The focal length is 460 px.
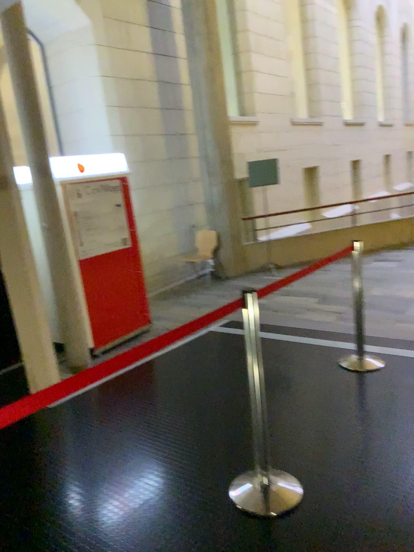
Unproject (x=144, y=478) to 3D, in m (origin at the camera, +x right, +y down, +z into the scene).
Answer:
(-0.32, 1.10, 2.42)

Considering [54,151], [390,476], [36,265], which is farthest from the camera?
[54,151]

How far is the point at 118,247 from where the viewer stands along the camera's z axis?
4.90 meters

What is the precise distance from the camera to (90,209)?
4730mm

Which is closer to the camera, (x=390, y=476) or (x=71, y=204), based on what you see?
(x=390, y=476)

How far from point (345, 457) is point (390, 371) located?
1319 millimetres

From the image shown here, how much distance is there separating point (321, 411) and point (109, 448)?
135 cm

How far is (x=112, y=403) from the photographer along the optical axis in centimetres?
336

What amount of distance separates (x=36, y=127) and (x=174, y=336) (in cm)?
332

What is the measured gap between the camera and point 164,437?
282 centimetres

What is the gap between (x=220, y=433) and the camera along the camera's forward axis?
2826 mm

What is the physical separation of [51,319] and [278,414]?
243 cm

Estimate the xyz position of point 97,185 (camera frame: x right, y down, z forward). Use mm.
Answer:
(-1124, -872, 4738)

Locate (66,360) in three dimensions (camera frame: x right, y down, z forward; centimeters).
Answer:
(-135, 88, 447)

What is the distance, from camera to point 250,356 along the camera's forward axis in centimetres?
212

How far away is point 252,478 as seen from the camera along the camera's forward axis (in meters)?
2.29

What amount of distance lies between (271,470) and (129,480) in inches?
29.4

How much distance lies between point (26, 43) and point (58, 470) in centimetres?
353

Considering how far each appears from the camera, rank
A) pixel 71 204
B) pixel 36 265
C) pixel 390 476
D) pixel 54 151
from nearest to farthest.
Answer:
1. pixel 390 476
2. pixel 36 265
3. pixel 71 204
4. pixel 54 151

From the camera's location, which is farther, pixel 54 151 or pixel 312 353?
pixel 54 151

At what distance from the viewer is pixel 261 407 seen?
247cm

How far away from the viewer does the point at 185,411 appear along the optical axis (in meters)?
3.12

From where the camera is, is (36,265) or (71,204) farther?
(71,204)
